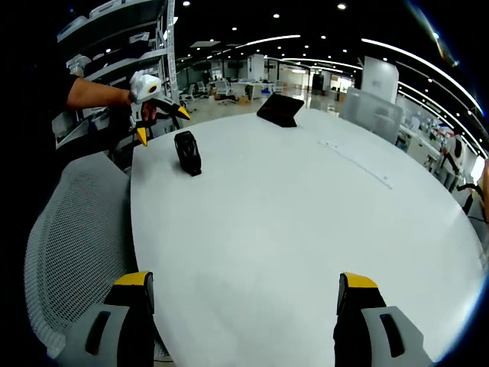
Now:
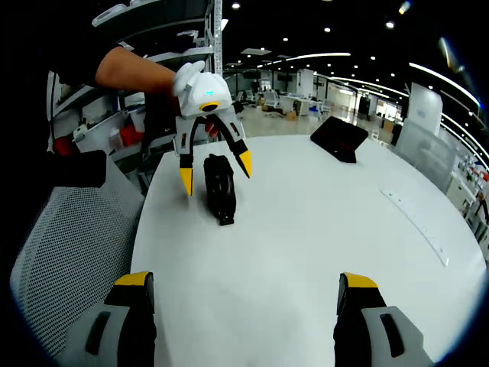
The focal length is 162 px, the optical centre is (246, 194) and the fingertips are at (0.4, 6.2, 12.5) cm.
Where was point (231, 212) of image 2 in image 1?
[198, 167]
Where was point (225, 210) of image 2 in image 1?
[193, 166]
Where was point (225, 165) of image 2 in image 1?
[189, 135]
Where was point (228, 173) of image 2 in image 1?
[193, 141]
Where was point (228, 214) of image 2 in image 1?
[196, 169]
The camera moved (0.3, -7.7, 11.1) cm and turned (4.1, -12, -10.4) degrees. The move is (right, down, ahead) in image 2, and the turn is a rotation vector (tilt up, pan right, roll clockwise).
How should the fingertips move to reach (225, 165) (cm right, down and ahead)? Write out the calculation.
Match in image 1: (189, 135)
Lens distortion: too large to triangulate
Depth by eye ≈ 26.4 cm
Right of the camera = (x − centre x) × depth ÷ focal length = (225 − 246) × 26.4 ÷ 162 = -3.4 cm
Down from the camera = (y − centre y) × depth ÷ focal length = (165 − 194) × 26.4 ÷ 162 = -4.7 cm
Offset = (right, down, depth) − fingertips = (-3.4, -4.7, 26.4) − (0.4, 6.2, 12.5) = (-3.8, -10.9, 13.9) cm
Between the fingers? no
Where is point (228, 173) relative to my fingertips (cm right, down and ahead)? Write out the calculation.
Match in image 1: (193, 141)
Lens distortion: too large to triangulate
Depth by eye ≈ 25.9 cm
Right of the camera = (x − centre x) × depth ÷ focal length = (228 − 246) × 25.9 ÷ 162 = -2.9 cm
Down from the camera = (y − centre y) × depth ÷ focal length = (173 − 194) × 25.9 ÷ 162 = -3.4 cm
Offset = (right, down, depth) − fingertips = (-2.9, -3.4, 25.9) − (0.4, 6.2, 12.5) = (-3.3, -9.6, 13.4) cm
Between the fingers? no
